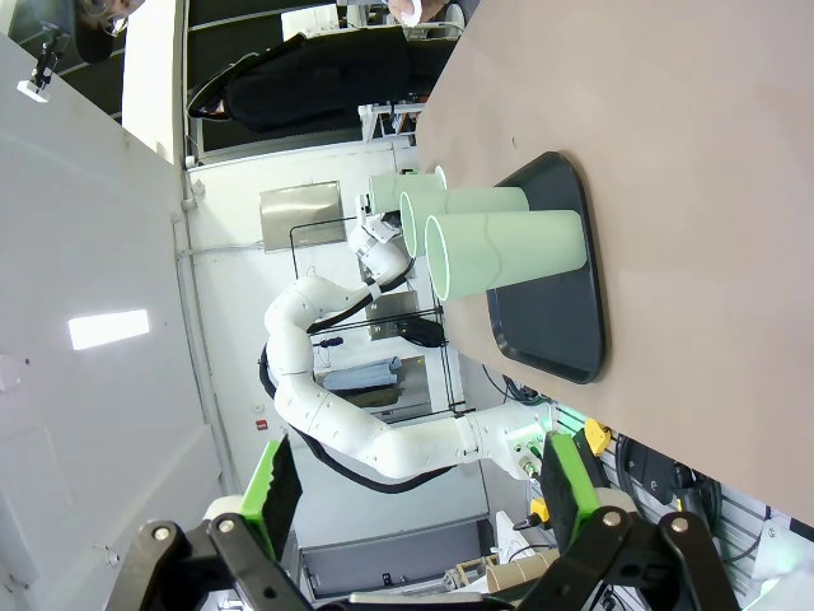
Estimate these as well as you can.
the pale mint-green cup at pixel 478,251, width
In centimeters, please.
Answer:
7.2
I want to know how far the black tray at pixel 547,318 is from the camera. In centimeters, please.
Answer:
58.3
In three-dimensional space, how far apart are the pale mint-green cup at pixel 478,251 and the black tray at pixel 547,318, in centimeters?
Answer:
20.7
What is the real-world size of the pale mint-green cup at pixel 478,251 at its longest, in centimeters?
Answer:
16.8
